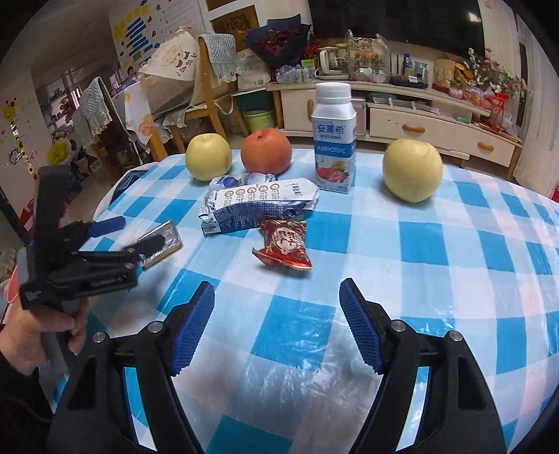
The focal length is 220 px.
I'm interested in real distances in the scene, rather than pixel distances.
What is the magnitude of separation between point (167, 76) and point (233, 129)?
0.890 m

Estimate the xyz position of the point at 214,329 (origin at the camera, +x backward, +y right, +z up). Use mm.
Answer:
(-165, -54, -88)

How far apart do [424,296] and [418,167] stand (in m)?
0.134

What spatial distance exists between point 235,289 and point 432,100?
1.401 metres

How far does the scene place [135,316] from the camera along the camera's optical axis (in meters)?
0.181

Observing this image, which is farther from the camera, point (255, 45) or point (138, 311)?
point (255, 45)

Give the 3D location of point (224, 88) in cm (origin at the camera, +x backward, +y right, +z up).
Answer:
(-126.2, -37.3, 100.0)

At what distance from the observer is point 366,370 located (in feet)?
0.397

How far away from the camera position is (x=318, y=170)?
10.20 inches

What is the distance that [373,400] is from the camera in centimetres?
10.3

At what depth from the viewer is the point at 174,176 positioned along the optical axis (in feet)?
1.301

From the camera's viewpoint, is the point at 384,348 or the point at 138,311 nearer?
the point at 384,348

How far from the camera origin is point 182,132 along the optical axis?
144.7cm

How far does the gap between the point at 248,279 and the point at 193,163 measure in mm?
214

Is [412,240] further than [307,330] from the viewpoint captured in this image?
Yes

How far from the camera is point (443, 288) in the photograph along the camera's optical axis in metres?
0.147

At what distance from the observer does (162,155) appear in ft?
4.313
